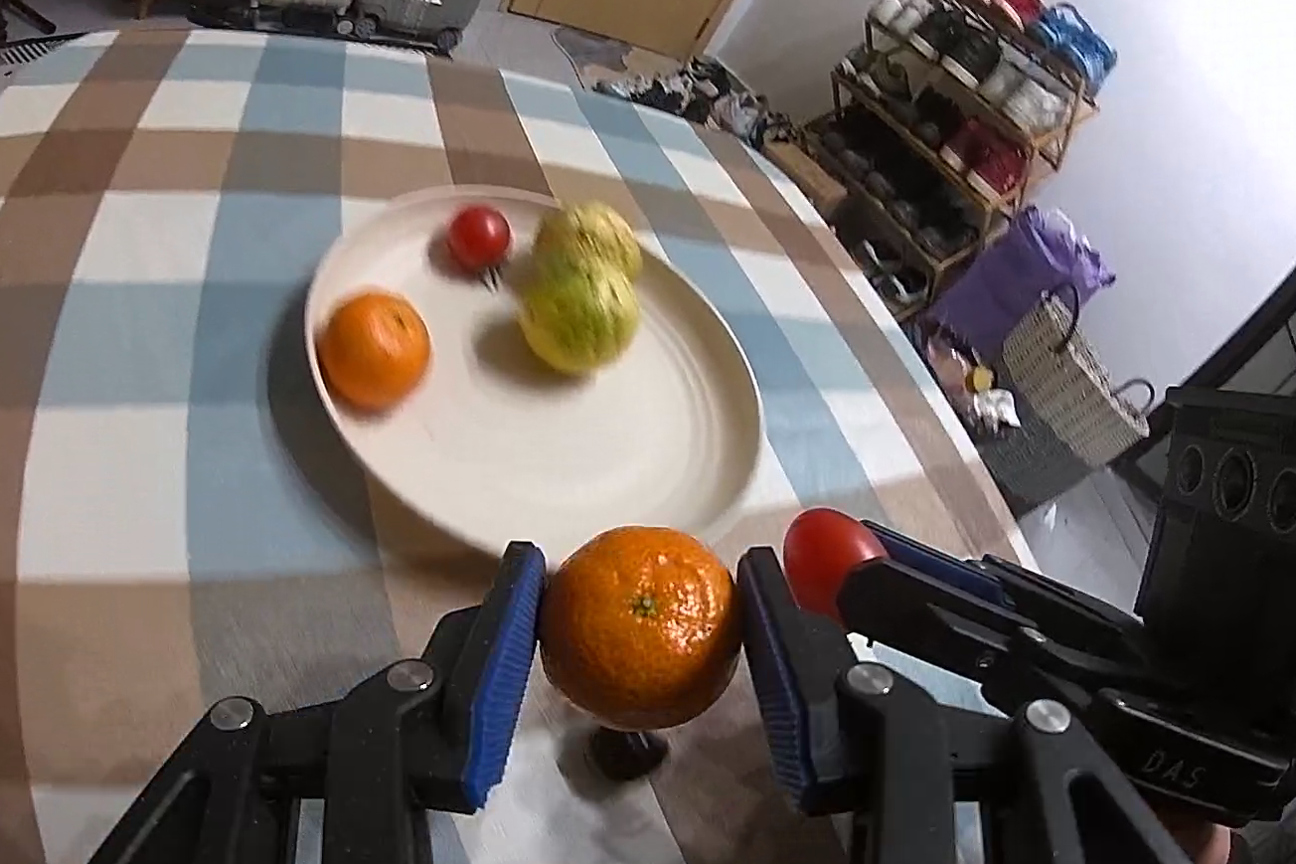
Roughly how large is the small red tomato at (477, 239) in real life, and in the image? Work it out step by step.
True size ≈ 3.5 cm
Edges: (463, 276), (491, 206)
Size in the image = √((491 − 463)² + (276 − 206)²) = 75 px
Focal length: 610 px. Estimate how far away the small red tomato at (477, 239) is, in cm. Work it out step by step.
Distance from the camera = focal length × true size / size in the image = 610 × 3.5 / 75 = 28.5 cm
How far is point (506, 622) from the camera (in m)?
0.09
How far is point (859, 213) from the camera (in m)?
1.67
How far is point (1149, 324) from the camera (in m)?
1.27
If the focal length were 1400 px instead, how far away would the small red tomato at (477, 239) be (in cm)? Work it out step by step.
Distance from the camera = focal length × true size / size in the image = 1400 × 3.5 / 75 = 65.3 cm
